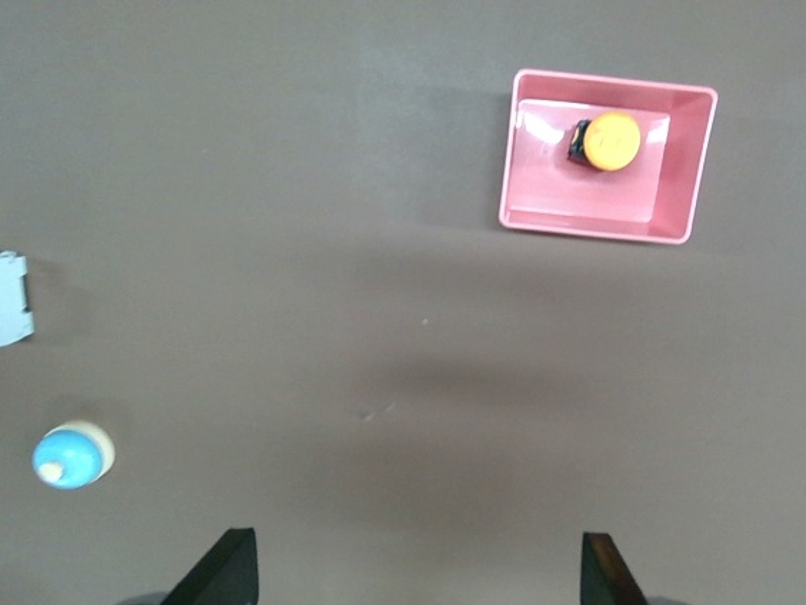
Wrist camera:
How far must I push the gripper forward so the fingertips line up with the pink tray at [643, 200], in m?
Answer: Only counting the approach direction, the pink tray at [643, 200] is forward of the fingertip plane by 0.328 m.
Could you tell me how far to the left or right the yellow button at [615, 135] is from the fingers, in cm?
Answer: In the left-right direction, the yellow button at [615, 135] is displaced from the claw by 12.1 cm to the right.
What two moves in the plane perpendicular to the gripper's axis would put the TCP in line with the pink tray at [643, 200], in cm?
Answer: In the gripper's frame, pointing the fingers straight at the pink tray at [643, 200] calls for a shift of 17.1 cm to the right and 14.7 cm up.
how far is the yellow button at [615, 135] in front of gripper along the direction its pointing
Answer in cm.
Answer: To be level with the yellow button at [615, 135], the gripper must still advance 24.2 cm.
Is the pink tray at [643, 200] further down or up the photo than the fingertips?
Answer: In the photo, the pink tray at [643, 200] appears further up.
